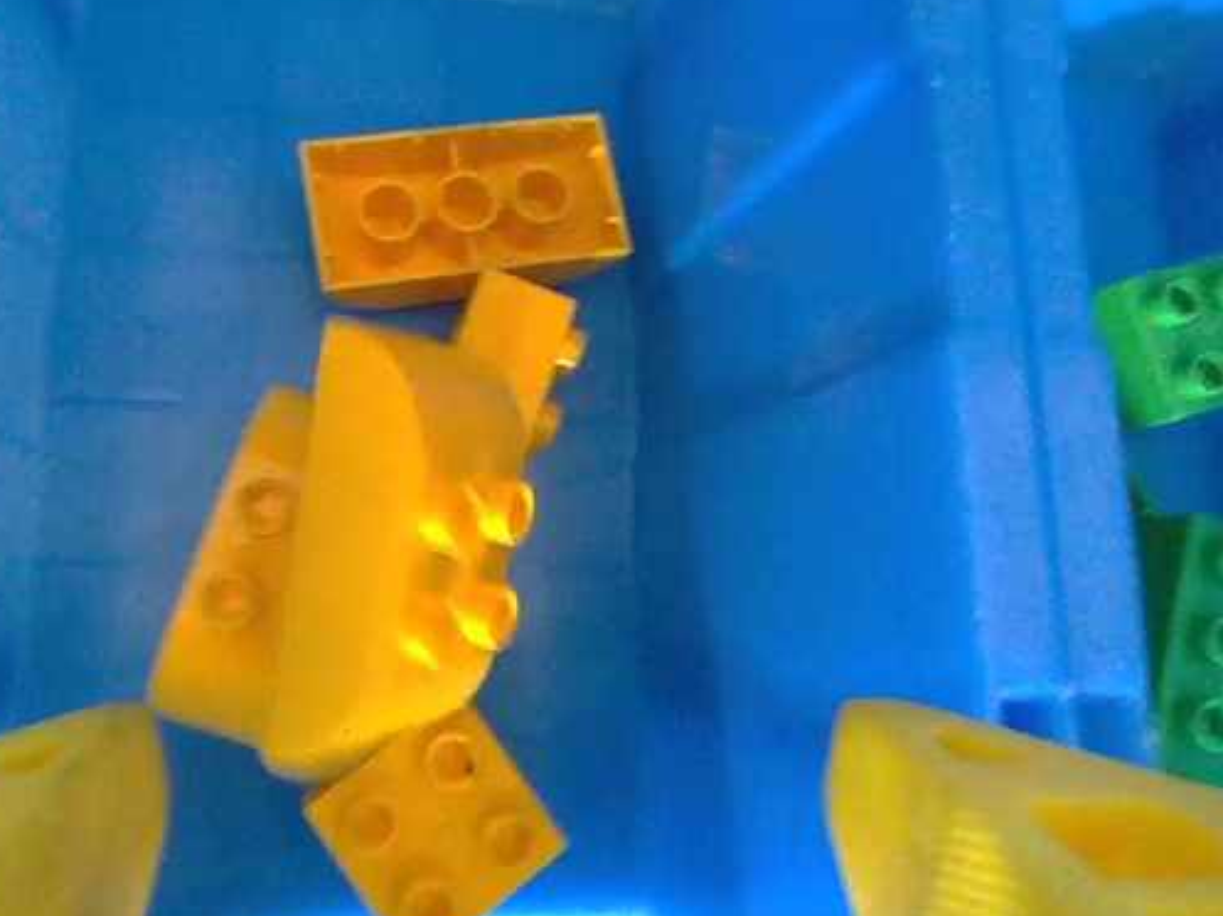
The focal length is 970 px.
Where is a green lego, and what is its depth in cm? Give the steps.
Location: (1179, 333)
Opposite edges: (1169, 266), (1206, 412)
Apparent size = sqrt((1206 - 1169)^2 + (412 - 266)^2) = 151 px
Physical size: about 3.2 cm
Depth = focal length * physical size / apparent size = 970 * 3.2 / 151 = 20.6 cm
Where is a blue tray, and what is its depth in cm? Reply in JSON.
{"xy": [872, 296], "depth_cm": 12.9}
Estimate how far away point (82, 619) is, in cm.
19.0
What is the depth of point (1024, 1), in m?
0.12
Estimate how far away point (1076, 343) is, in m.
0.11
